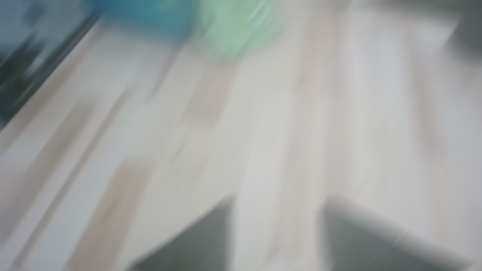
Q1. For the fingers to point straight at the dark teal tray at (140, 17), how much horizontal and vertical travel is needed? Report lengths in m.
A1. 0.169 m to the left, 0.106 m up

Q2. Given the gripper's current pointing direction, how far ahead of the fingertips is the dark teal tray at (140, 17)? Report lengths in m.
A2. 0.373 m

